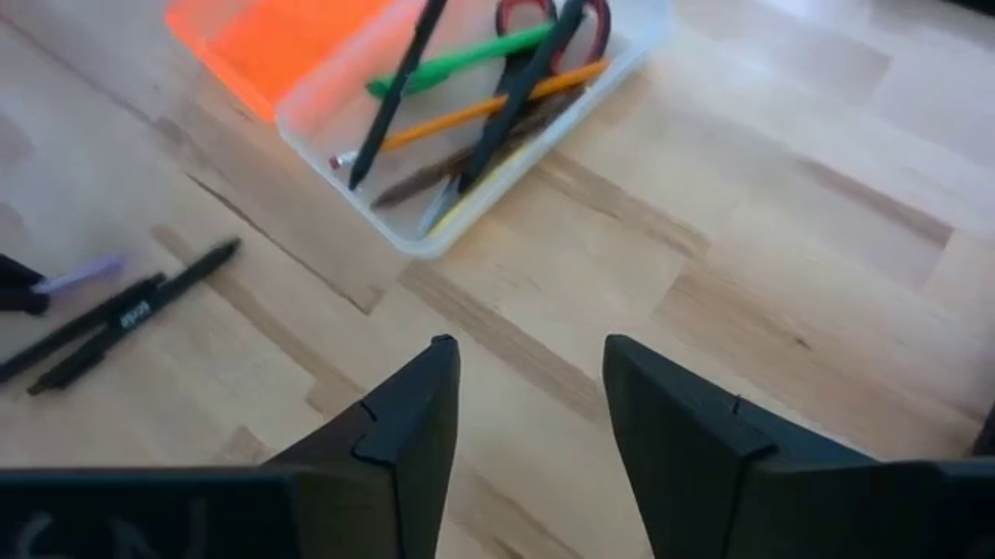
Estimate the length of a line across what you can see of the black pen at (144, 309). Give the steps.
Physical size ≈ 14.0 cm
Opposite edges: (38, 394), (234, 239)
Size in pixels = √((234 − 38)² + (394 − 239)²) = 250 px
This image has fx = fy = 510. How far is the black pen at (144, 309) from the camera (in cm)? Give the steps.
Distance from the camera = focal length × physical size / size in pixels = 510 × 14.0 / 250 = 28.6 cm
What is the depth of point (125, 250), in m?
0.32
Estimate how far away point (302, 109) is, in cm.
30.7
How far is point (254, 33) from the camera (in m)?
0.36
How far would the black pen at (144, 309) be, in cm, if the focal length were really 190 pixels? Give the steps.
Distance from the camera = focal length × physical size / size in pixels = 190 × 14.0 / 250 = 10.6 cm
